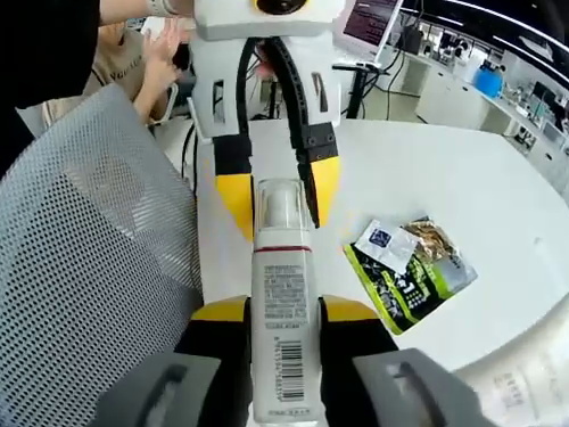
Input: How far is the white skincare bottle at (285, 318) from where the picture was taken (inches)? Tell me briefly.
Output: Somewhere near 3.6 in.
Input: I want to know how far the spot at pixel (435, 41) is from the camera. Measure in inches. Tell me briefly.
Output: Maybe 119.4 in.
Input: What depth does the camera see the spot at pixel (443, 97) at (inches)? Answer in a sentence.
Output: It's roughly 79.5 in from the lens.
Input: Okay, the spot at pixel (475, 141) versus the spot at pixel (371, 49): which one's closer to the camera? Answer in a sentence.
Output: That would be the spot at pixel (371, 49).
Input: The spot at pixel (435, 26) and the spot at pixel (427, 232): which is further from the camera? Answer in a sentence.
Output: The spot at pixel (435, 26), it's more distant.
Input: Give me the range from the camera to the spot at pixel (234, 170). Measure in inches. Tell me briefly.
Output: 5.2 in, roughly.
